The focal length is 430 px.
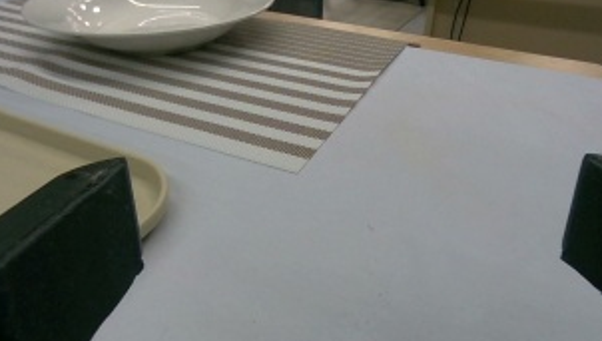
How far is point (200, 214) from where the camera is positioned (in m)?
0.209

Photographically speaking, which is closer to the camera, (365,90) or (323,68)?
(365,90)

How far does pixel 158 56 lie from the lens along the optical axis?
1.221 feet

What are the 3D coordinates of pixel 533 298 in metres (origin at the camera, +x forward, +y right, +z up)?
(0.163, 0.091, -0.050)

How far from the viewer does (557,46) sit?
4.428ft

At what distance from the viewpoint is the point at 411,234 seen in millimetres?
194

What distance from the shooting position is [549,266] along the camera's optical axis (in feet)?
0.578

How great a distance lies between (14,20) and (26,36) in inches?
2.46

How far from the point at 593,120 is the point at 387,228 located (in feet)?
0.600

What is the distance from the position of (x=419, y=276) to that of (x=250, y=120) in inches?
6.10

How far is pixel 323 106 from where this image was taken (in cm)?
29.8

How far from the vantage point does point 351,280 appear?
17.4 cm

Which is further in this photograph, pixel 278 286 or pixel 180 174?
pixel 180 174

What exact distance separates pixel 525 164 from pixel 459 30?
138.1 cm

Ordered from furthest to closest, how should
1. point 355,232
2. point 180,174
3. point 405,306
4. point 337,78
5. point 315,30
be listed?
point 315,30, point 337,78, point 180,174, point 355,232, point 405,306

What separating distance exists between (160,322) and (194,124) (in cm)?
14.6

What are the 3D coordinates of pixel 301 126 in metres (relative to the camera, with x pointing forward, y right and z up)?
(0.276, 0.001, 0.028)

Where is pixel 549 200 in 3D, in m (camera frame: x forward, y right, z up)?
(0.211, 0.125, -0.015)

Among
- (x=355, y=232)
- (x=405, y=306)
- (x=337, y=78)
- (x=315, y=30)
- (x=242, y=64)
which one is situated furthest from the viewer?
(x=315, y=30)

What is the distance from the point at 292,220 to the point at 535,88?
0.230 m

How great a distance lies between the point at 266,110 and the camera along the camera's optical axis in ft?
0.960

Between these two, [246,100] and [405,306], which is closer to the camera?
[405,306]

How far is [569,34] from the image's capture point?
1.319 metres
